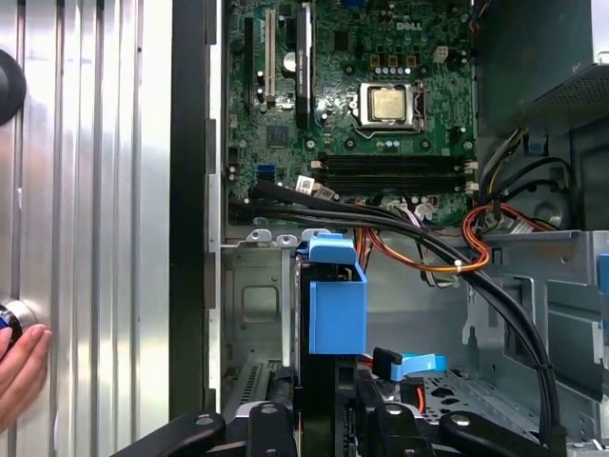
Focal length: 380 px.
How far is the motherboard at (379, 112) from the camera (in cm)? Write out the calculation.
Physical span: about 24.3 cm
Edges: (228, 112), (473, 112)
Span in the image = 473 - 228 = 245 px
Depth = focal length * physical span / span in the image = 380 * 24.3 / 245 = 37.7 cm
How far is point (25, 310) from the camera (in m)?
0.363
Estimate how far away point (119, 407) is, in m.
0.369
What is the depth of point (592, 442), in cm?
22.4
